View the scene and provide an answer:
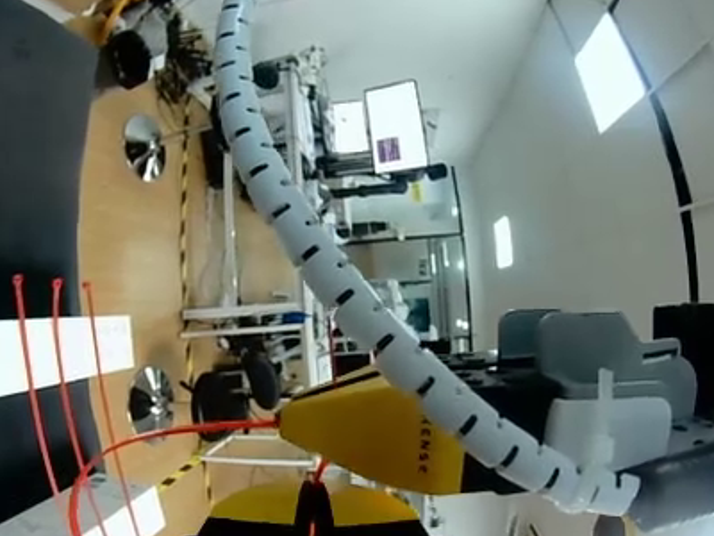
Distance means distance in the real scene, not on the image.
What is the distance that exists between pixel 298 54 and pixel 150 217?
1.25m

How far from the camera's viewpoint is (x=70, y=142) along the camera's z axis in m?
0.39

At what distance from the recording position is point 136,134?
160.7 cm

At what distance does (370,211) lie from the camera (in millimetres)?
5835

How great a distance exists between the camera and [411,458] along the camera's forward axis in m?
0.08

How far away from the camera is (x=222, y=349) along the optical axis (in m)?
2.37

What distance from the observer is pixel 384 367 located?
61mm

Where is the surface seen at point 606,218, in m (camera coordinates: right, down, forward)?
(1.681, -0.382, 2.127)

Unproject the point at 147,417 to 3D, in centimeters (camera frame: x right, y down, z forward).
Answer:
(-96.7, 67.5, 144.9)

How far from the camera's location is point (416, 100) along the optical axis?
220.8cm

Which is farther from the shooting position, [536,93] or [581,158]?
[536,93]

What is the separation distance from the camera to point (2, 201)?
0.28 m

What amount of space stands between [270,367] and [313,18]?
7.947ft

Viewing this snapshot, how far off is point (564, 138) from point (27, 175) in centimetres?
317.7

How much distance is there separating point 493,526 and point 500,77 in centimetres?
537.4

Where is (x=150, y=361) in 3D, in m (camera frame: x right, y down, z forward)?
(-0.999, 0.438, 1.593)

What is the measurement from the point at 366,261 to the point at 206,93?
3.96m

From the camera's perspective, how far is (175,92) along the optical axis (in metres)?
1.97

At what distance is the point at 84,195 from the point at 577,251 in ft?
10.31

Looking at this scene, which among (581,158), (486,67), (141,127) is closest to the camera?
(141,127)

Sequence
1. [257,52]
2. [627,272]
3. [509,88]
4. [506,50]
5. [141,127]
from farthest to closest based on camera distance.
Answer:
[509,88] > [506,50] > [257,52] > [627,272] > [141,127]

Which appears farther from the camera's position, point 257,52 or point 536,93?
point 536,93

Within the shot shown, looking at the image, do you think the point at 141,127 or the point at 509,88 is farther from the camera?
the point at 509,88
